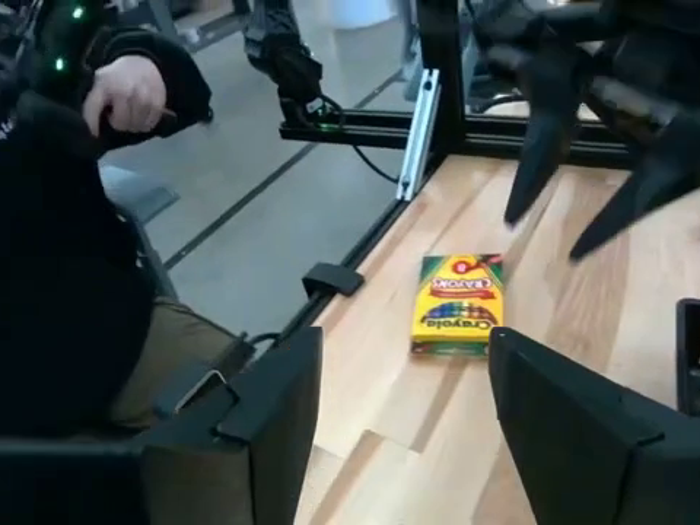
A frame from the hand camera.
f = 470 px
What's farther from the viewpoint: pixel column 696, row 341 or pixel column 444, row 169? pixel column 444, row 169
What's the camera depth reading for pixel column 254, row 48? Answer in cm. 63.1 centimetres
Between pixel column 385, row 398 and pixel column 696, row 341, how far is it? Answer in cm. 20.8 centimetres
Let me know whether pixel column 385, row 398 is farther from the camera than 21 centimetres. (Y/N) Y
